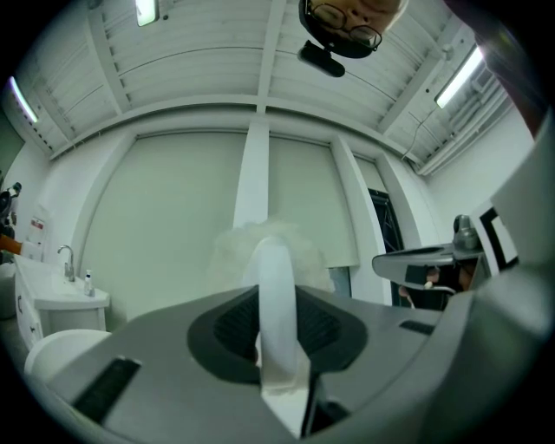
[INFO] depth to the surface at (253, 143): 102.6 cm
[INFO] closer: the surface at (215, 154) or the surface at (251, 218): the surface at (251, 218)
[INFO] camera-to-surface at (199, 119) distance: 110.6 cm
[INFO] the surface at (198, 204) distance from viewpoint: 90.6 cm
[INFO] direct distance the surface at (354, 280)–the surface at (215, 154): 172.9 cm
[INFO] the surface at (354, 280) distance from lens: 99.9 cm
